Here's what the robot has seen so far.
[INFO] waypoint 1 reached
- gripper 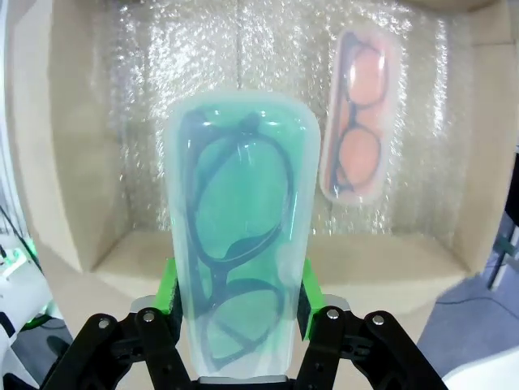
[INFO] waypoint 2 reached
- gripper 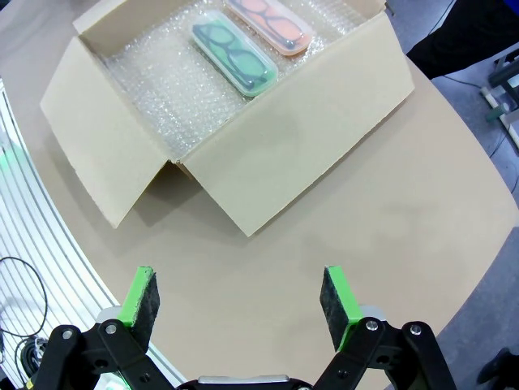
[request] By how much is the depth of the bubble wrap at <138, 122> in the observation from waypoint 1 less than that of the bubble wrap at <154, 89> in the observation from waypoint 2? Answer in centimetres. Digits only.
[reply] 12.2
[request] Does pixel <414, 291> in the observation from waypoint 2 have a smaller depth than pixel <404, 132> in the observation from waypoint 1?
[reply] no
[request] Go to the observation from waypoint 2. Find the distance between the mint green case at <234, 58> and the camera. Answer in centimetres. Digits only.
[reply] 37.7
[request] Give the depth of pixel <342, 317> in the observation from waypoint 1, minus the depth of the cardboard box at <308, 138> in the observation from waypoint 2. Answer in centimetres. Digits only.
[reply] -23.7
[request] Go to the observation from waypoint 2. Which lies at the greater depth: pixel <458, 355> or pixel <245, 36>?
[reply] pixel <458, 355>
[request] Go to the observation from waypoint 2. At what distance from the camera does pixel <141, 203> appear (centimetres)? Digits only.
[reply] 37.9
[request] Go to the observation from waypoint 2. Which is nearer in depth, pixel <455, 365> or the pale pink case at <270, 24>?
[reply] pale pink case at <270, 24>
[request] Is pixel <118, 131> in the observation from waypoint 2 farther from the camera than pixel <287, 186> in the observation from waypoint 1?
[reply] yes
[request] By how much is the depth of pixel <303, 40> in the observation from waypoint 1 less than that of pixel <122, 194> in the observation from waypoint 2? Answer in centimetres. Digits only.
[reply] 6.8
